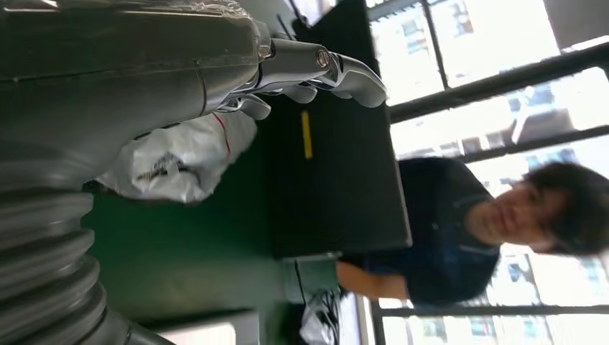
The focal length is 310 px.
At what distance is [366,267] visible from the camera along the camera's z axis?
1030 millimetres

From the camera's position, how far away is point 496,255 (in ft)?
2.852

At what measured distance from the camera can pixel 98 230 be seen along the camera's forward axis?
25.2 cm
